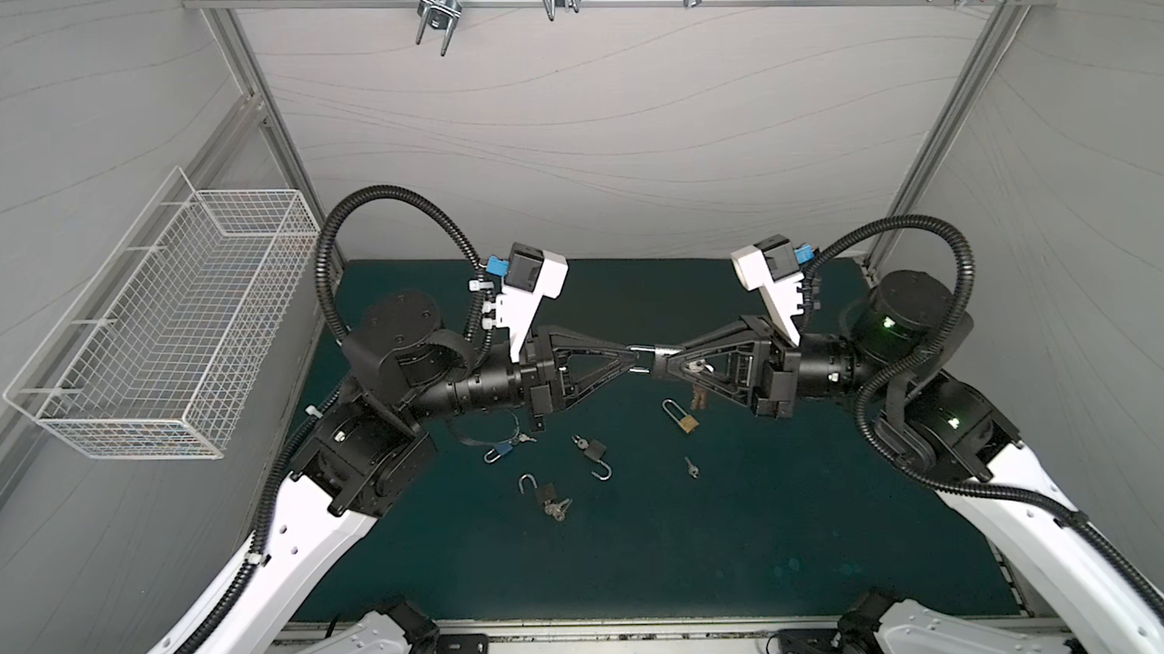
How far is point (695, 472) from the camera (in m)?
0.928
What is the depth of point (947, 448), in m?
0.436
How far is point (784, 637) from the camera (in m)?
0.775
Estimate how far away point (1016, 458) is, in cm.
44.5
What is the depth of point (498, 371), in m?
0.475
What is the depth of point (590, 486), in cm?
91.6
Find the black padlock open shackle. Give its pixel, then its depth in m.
(596, 448), 0.950 m
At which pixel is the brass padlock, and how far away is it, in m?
(687, 423), 0.978 m
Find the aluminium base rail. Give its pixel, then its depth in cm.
(795, 648), 76.8 cm
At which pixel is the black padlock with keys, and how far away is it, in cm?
(558, 507), 88.5 cm
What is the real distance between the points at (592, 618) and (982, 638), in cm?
46.5
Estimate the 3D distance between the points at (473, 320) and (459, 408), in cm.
8.0
